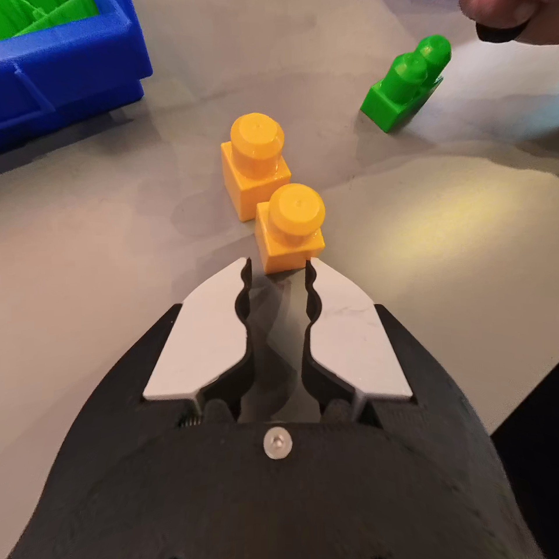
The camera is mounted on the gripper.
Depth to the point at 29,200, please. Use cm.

14.7 centimetres.

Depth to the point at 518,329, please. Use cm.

17.2 centimetres.

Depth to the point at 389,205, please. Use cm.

18.3 centimetres.

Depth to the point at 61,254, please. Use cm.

14.2 centimetres.

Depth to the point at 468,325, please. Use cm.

16.8 centimetres.

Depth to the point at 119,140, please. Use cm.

16.5 centimetres.

